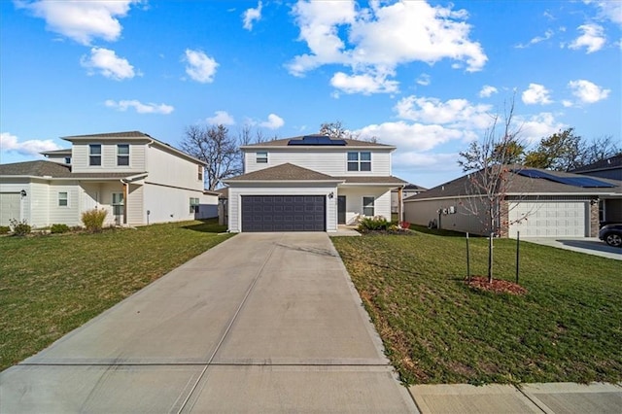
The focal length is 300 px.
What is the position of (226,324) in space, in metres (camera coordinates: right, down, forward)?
(-1.33, 1.85, 4.81)

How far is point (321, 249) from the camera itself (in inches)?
433

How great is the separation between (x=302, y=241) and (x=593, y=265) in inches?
385

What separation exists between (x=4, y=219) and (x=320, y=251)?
62.5 ft

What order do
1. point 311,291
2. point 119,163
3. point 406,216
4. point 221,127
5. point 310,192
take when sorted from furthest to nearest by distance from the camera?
point 221,127 → point 406,216 → point 119,163 → point 310,192 → point 311,291

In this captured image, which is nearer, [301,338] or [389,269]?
[301,338]

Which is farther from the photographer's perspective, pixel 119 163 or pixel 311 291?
pixel 119 163

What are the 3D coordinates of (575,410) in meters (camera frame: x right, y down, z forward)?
(2.54, 1.96, 2.92)

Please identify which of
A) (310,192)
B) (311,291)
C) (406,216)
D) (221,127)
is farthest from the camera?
(221,127)

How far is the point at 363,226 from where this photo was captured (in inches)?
629

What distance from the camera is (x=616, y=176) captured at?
23.9m

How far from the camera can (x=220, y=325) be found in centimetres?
477

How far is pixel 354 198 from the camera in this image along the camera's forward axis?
20266mm

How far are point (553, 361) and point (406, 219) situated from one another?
27.1m

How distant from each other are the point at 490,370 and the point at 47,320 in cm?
657

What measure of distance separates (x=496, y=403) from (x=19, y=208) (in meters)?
23.4

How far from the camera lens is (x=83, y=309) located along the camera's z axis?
214 inches

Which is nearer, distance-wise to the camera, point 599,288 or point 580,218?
point 599,288

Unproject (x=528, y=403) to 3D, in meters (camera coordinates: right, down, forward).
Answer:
(2.14, 1.94, 2.99)

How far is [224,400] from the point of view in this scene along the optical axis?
9.86 feet

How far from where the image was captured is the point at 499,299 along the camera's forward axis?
228 inches

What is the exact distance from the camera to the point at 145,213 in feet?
63.2

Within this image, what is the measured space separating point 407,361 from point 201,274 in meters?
5.71
